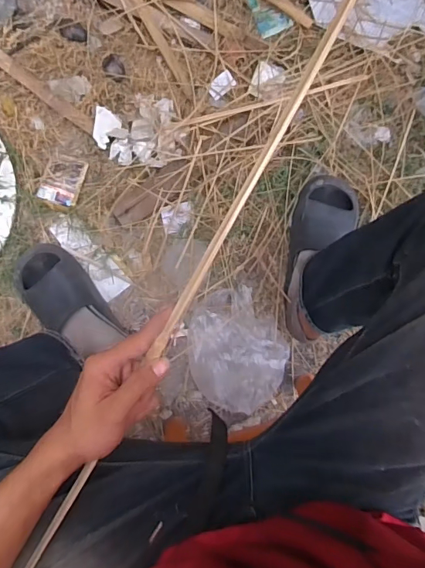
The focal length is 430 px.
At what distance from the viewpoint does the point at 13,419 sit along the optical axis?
0.49 meters

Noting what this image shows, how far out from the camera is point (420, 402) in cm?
42.1

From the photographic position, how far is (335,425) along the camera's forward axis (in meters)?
0.48

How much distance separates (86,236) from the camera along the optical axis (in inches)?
32.29

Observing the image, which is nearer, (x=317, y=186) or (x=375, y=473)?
(x=375, y=473)

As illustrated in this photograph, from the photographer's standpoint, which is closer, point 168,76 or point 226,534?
point 226,534

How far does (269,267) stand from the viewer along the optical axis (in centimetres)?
84.9

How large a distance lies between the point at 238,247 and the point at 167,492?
47.0cm

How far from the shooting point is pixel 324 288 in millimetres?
682

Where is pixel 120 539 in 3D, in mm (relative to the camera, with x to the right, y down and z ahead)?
(-101, 281, 473)

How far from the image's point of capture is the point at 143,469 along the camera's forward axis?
501 millimetres

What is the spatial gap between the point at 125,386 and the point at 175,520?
8.94 inches

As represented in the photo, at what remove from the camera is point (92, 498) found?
18.36 inches

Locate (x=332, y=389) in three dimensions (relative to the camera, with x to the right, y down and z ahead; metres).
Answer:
(0.133, 0.117, 0.476)

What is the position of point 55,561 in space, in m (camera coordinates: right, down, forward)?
(-0.159, 0.279, 0.434)

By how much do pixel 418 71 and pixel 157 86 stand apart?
19.56 inches

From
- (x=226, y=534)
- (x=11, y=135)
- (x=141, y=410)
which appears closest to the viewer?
(x=141, y=410)

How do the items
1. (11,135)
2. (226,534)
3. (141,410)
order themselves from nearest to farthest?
(141,410) → (226,534) → (11,135)

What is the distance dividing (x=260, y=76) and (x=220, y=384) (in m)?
0.58

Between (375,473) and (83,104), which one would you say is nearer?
(375,473)

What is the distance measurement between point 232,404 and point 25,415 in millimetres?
389

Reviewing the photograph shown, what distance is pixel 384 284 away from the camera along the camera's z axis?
495mm

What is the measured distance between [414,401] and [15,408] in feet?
1.43
